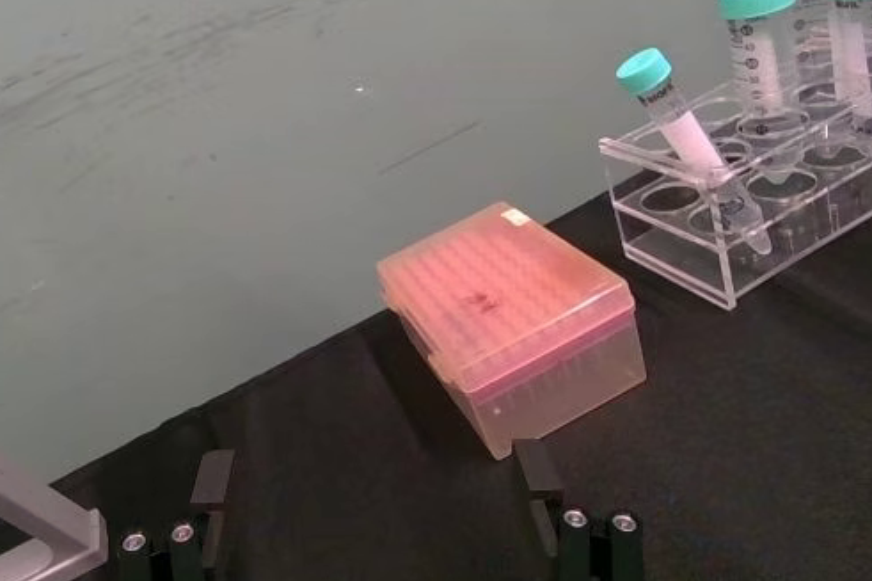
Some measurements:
Jaw opening for the pink box, in cm?
Answer: 8.8 cm
